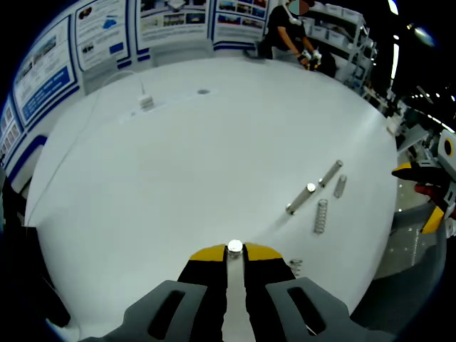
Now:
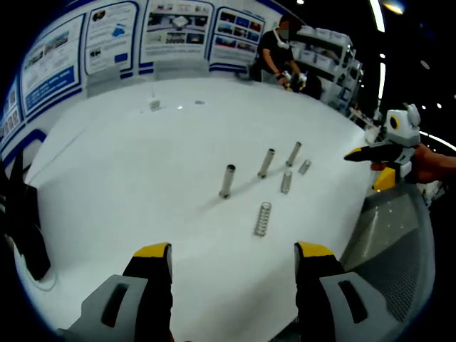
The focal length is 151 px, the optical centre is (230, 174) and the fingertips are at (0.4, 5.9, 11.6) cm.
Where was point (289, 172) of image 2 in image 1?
[324, 201]
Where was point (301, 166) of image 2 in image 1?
[336, 186]
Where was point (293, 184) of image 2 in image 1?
[328, 215]
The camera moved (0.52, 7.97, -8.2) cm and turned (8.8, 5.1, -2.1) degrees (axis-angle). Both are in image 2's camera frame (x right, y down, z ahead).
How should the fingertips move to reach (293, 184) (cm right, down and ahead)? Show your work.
In image 1: (328, 215)
Lens distortion: too large to triangulate
Estimated depth ~ 27.6 cm
Right of the camera ~ 12.3 cm
Down from the camera ~ 1.9 cm
From the fingertips = (right, down, depth) - fingertips = (12.3, 1.9, 27.6) - (0.4, 5.9, 11.6) = (11.9, -4.0, 16.0) cm
Would closing now pinch that exact spot? no
